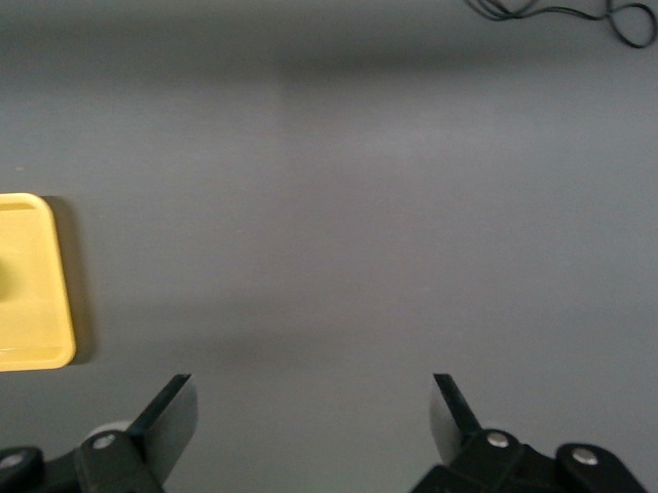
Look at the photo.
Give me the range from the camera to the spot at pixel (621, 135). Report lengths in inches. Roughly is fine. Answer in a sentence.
The spot at pixel (621, 135) sits 22 inches from the camera.

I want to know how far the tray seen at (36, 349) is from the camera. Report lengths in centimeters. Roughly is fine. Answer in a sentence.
The depth of the tray seen at (36, 349) is 62 centimeters.

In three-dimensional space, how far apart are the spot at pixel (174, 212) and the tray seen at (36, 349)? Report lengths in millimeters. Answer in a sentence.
The real-world distance between the spot at pixel (174, 212) and the tray seen at (36, 349) is approximately 317 millimeters.

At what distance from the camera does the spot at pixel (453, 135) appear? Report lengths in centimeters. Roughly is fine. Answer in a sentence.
The depth of the spot at pixel (453, 135) is 57 centimeters.

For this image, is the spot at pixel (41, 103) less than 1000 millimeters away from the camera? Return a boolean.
true

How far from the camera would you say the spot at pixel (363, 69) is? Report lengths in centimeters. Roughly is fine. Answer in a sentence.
The spot at pixel (363, 69) is at a depth of 55 centimeters.

